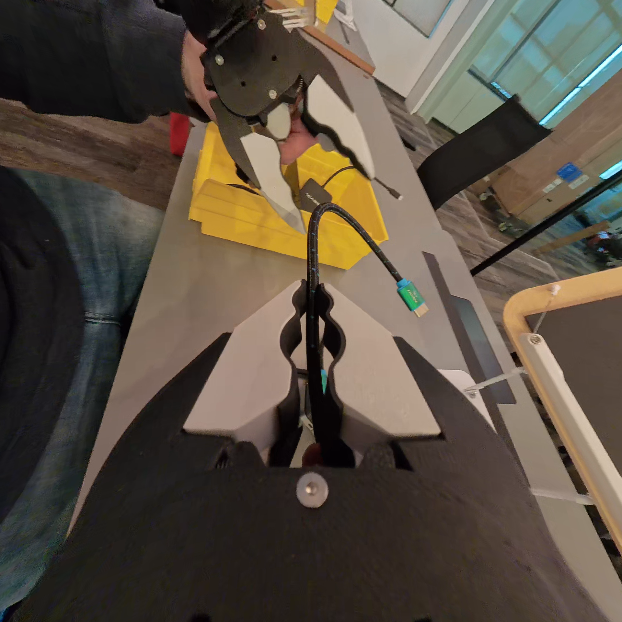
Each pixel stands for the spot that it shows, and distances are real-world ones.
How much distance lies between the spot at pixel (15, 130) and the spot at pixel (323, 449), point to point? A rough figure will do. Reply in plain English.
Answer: Best guess: 179 centimetres.
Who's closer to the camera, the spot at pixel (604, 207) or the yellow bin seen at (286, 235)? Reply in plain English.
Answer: The yellow bin seen at (286, 235) is closer to the camera.
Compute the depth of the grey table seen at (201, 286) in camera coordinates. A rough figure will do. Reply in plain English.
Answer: Depth: 35 centimetres.
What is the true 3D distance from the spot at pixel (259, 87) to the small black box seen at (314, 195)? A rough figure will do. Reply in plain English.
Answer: Approximately 31 centimetres.
